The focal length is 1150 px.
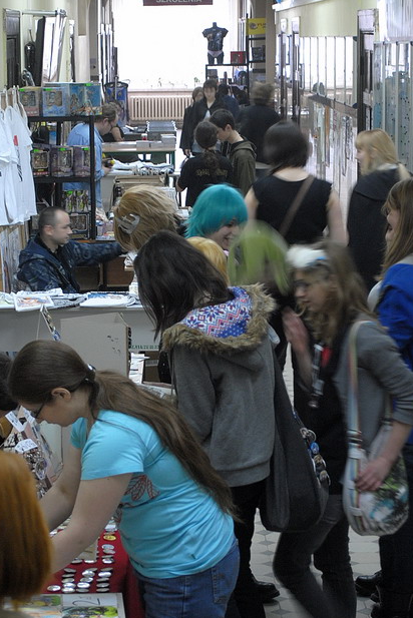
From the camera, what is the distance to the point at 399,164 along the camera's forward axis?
6.21 metres

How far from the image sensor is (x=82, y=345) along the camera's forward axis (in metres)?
4.06

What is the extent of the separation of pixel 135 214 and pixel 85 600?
65.0 inches

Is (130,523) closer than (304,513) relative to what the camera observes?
Yes

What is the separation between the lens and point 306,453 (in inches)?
131

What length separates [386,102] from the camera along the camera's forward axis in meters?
10.3

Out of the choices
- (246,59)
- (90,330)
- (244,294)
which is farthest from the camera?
(246,59)

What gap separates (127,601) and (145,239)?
1.46 metres

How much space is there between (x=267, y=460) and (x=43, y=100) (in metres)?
6.90

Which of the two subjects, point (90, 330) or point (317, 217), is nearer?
point (90, 330)

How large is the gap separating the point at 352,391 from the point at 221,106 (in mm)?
11587

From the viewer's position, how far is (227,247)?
193 inches

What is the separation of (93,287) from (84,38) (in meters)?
12.1

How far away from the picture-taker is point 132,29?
3721 centimetres

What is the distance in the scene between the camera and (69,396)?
264 centimetres

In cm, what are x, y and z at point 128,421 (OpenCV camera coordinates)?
(-18, 26, 261)

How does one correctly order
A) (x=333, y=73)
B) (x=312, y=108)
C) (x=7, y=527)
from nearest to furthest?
(x=7, y=527), (x=333, y=73), (x=312, y=108)

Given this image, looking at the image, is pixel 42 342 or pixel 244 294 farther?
pixel 244 294

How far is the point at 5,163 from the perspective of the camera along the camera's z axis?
8088mm

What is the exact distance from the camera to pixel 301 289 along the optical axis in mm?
3534

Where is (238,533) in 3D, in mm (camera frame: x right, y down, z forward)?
(95, 677, 3447)

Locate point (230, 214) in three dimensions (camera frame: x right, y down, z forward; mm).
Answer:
(96, -386, 4707)

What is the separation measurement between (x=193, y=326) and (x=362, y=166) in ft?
11.2
